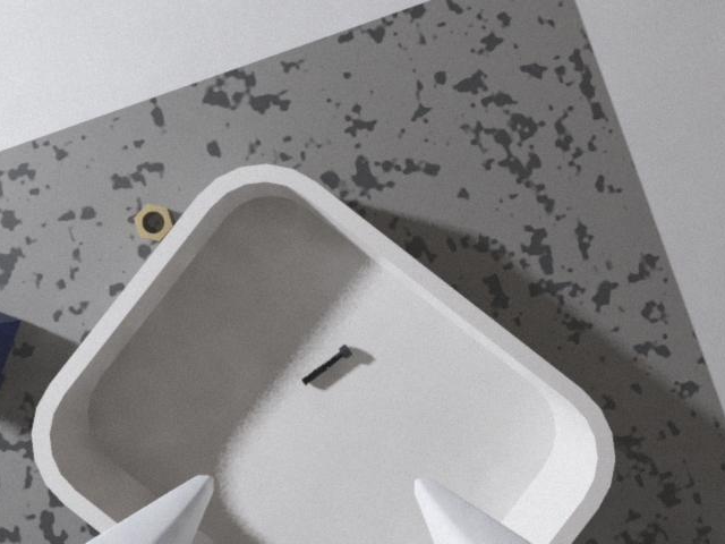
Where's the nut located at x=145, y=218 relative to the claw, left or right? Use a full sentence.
The side of the gripper that the nut located at x=145, y=218 is on is the left.
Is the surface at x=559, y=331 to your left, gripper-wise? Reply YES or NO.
NO
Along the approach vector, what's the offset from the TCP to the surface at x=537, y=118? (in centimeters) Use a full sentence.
Projected onto the approach axis, the distance from the fingertips to the surface at x=537, y=118 comes to 7.8 centimeters.
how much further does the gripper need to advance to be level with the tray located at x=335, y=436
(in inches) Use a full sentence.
The gripper's remaining advance to be level with the tray located at x=335, y=436 is 2.9 inches.
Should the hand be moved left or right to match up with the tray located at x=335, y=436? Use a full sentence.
To bring the tool in line with the tray located at x=335, y=436, nudge it right.
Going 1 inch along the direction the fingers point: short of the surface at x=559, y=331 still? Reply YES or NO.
YES
